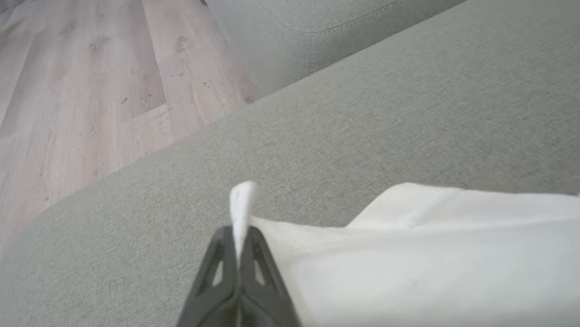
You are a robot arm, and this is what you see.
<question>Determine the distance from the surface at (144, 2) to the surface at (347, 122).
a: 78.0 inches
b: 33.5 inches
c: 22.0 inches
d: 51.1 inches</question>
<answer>a</answer>
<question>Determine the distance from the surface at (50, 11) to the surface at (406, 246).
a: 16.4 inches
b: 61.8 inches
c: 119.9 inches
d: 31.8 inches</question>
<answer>c</answer>
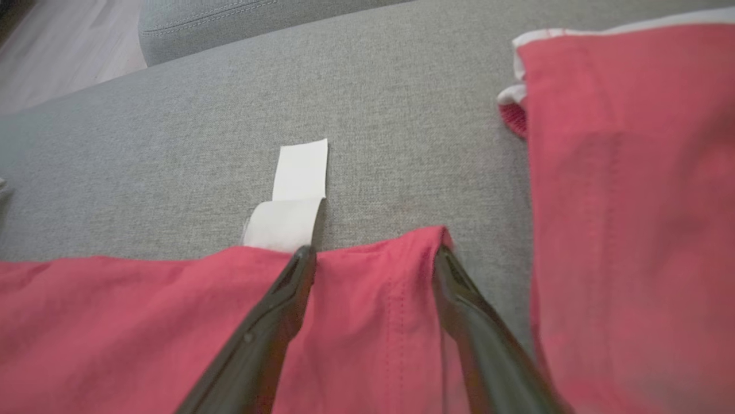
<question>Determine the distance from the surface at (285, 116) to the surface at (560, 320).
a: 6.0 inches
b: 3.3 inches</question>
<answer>a</answer>
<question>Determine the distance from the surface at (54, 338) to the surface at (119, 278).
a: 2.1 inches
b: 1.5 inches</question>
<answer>b</answer>
